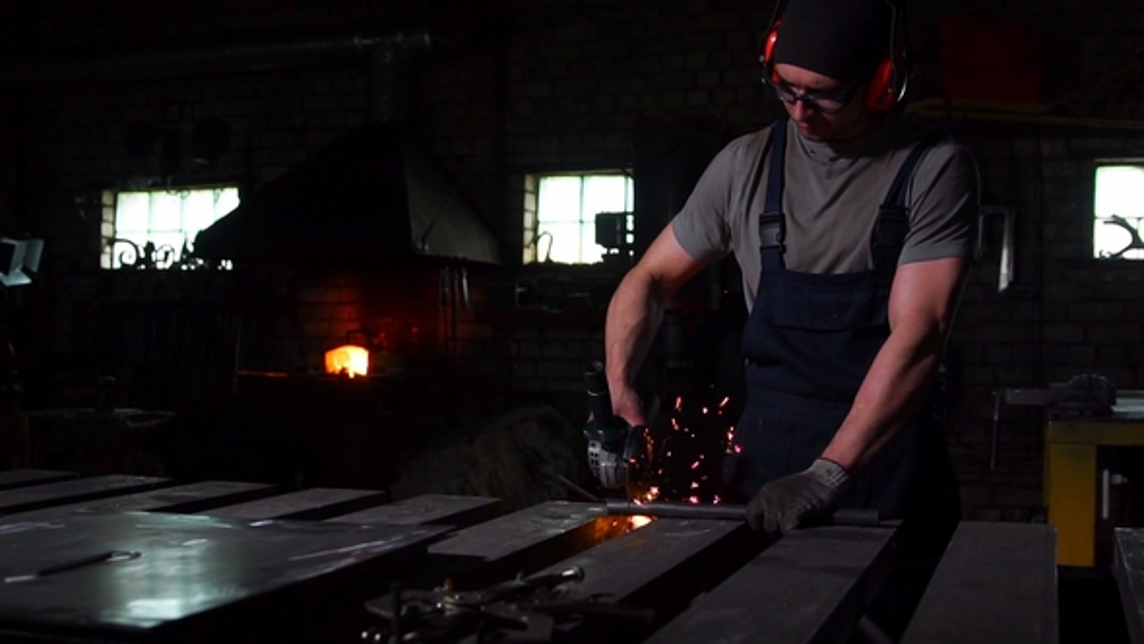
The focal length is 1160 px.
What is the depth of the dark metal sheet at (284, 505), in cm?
182.0
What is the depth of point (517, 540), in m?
1.525
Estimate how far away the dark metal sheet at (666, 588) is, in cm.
136.8
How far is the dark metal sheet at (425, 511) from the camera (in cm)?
177.3
